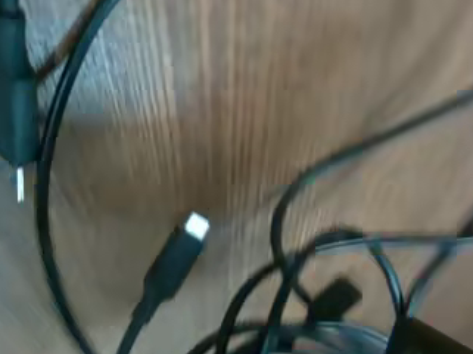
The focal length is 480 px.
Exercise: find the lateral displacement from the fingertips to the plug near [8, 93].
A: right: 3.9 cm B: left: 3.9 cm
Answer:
B: left: 3.9 cm
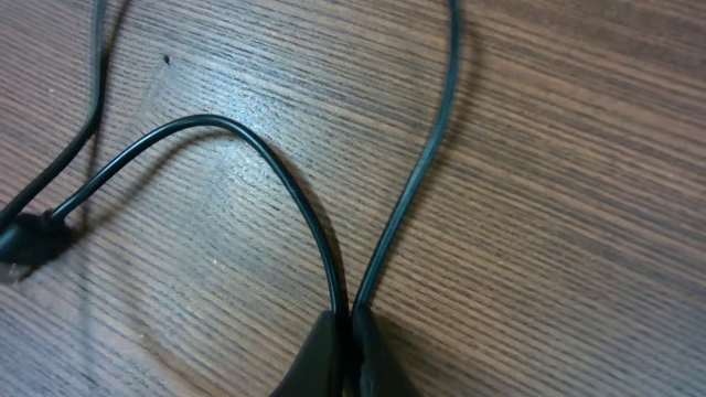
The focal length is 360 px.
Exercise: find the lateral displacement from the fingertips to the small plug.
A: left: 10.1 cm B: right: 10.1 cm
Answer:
A: left: 10.1 cm
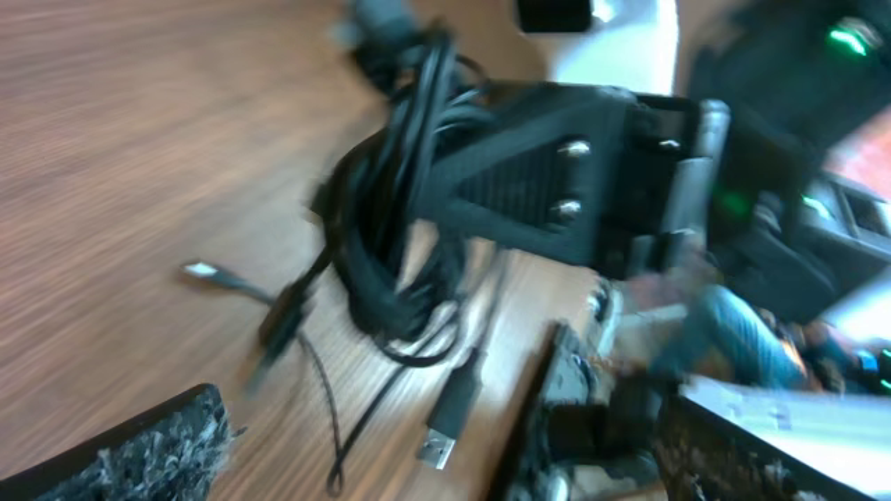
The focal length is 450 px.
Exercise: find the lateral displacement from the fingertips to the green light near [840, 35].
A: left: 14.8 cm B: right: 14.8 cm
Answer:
B: right: 14.8 cm
